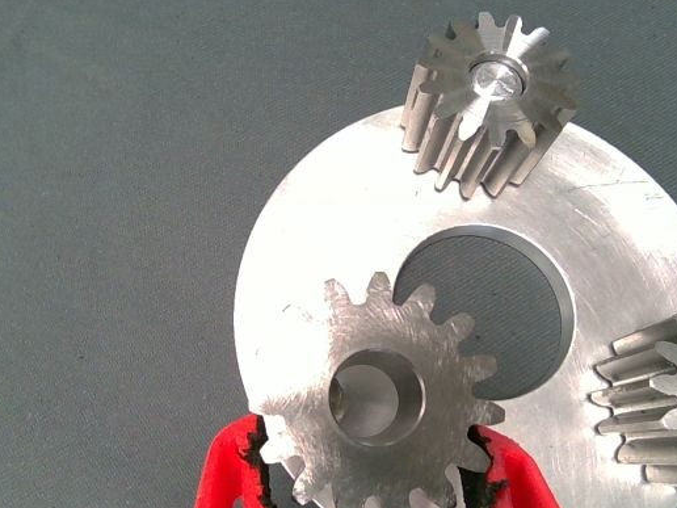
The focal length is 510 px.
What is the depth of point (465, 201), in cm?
14.6
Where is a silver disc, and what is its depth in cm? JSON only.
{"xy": [623, 260], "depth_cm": 14.2}
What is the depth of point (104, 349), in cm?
13.9
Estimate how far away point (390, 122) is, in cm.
15.1
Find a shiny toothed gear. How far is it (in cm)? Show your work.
Pixel: (488, 99)
Opposite edges: (422, 57), (546, 150)
Apparent span = sqrt((546 - 422)^2 + (150 - 57)^2) = 155 px
Actual span: about 3.9 cm
Distance = focal length * actual span / apparent span = 510 * 3.9 / 155 = 12.8 cm
